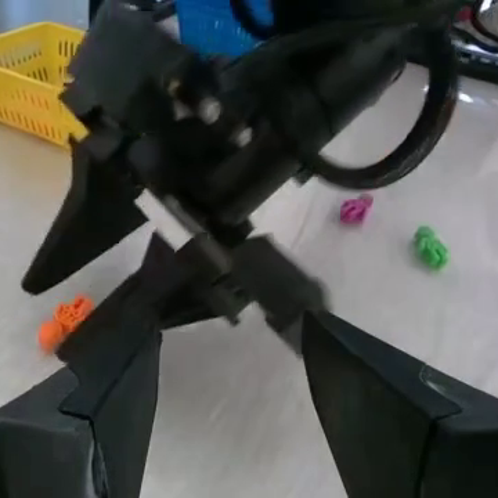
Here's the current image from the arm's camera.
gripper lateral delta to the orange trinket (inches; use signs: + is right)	-3
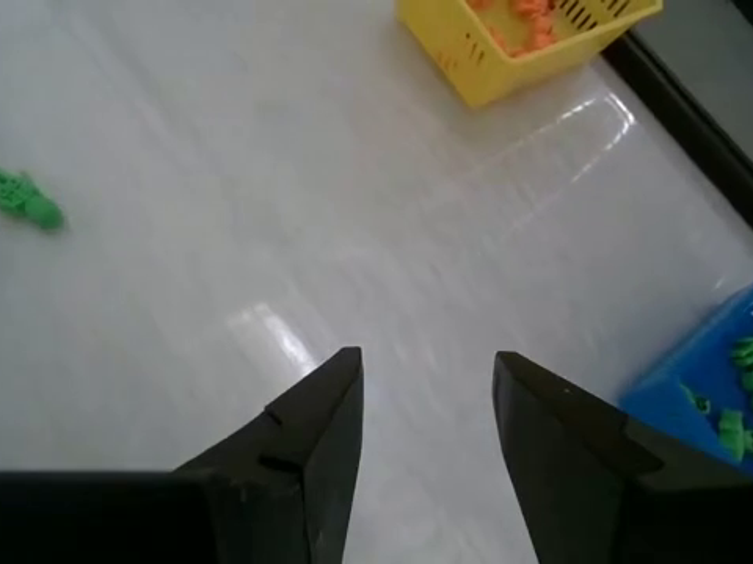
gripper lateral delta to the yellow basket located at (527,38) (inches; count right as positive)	+4
